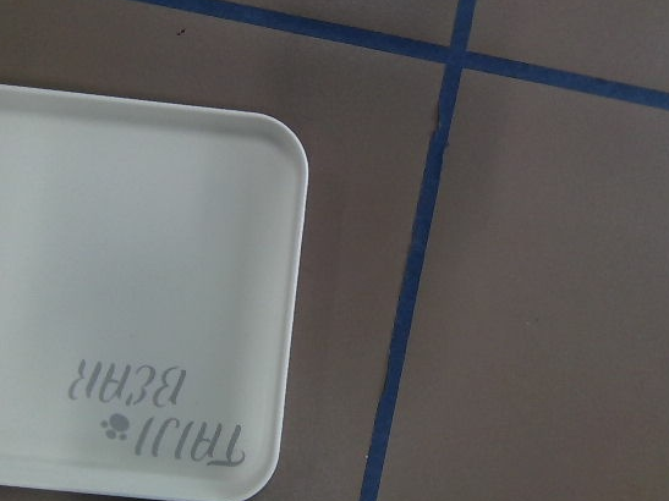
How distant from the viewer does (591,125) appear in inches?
13.45

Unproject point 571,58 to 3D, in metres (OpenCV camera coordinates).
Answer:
(0.140, -0.114, 0.340)

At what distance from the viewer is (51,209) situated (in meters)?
0.32

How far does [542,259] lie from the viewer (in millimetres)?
341

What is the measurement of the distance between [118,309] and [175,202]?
70 mm

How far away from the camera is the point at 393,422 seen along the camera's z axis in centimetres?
33.5

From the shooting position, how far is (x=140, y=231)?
1.056 feet

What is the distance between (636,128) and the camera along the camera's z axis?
344mm

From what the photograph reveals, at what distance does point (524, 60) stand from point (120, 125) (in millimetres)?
238

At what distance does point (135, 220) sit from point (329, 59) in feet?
0.48

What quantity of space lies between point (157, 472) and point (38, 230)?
0.16m

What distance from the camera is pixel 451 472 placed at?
0.34m

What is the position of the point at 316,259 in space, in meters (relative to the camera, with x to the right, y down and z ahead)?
(-0.011, 0.005, 0.330)

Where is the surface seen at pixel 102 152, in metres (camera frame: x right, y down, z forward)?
(-0.133, -0.056, 0.320)

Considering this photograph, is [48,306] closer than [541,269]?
Yes

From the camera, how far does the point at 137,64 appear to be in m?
0.32

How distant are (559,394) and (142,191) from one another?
10.78 inches

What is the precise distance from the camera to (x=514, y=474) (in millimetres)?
341

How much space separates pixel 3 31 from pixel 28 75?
29 millimetres

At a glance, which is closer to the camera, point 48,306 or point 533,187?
point 48,306
